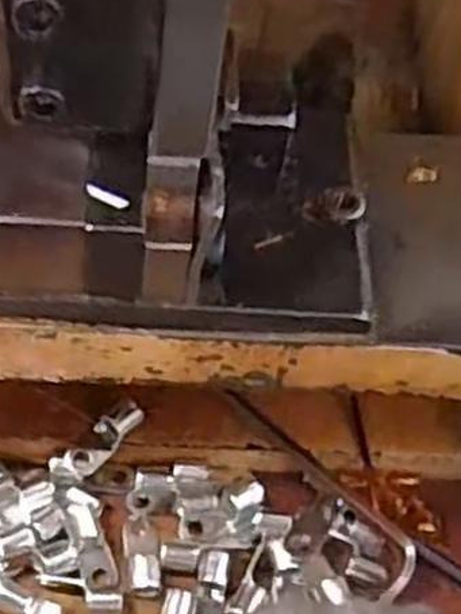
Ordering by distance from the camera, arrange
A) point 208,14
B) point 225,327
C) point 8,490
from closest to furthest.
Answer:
point 208,14
point 225,327
point 8,490

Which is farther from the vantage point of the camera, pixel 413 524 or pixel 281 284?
pixel 413 524

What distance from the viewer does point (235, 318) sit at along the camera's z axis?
0.900 feet

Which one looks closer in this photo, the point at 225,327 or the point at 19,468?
the point at 225,327

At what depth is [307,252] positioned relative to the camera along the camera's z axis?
287 millimetres

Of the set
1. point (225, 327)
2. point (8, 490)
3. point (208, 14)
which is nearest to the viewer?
point (208, 14)

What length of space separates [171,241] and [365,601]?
0.152 metres

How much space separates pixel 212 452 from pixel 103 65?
172 mm

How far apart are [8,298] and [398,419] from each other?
0.513 feet

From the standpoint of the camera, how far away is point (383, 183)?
0.318 metres

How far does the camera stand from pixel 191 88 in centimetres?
20.7

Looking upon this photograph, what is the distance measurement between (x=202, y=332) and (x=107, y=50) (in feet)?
0.334

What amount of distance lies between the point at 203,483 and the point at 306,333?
7.6cm

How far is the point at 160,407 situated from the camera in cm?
34.0

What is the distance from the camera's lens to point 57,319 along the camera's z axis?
0.270 metres

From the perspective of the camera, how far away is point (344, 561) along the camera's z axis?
32.5 cm

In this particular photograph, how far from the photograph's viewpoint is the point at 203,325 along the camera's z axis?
0.903 feet

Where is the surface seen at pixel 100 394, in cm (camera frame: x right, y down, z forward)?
(-4.6, 3.1, 33.1)

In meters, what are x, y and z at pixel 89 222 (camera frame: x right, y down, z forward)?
(-0.036, -0.021, 0.243)

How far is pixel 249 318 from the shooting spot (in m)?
0.275

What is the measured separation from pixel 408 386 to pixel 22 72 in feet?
0.531

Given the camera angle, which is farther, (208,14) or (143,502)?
(143,502)

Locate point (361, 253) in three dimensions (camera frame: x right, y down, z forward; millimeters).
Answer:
(38, -15, 290)
